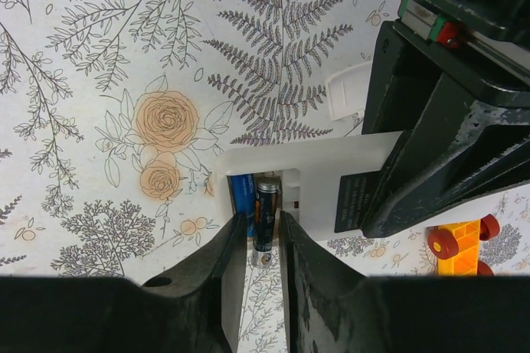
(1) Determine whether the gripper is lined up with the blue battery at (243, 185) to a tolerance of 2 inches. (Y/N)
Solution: Y
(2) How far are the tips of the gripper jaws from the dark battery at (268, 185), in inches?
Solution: 0.9 inches
